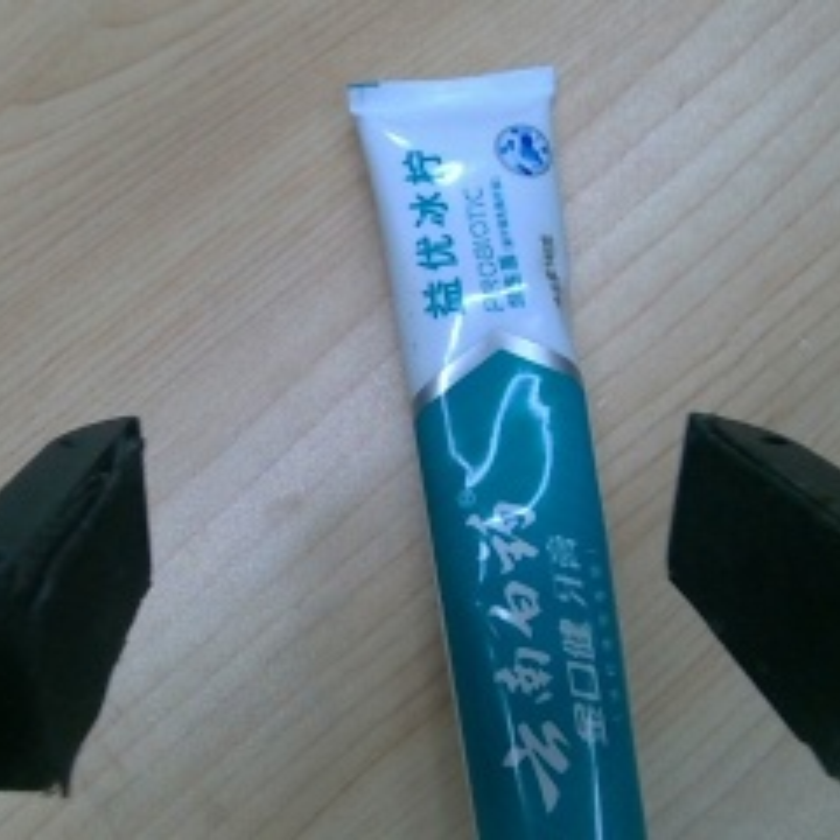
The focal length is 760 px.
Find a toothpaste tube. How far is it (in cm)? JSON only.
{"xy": [456, 131], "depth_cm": 16.2}
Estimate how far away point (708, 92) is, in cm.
16.8
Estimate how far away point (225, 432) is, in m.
0.173
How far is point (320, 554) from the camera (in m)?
0.167
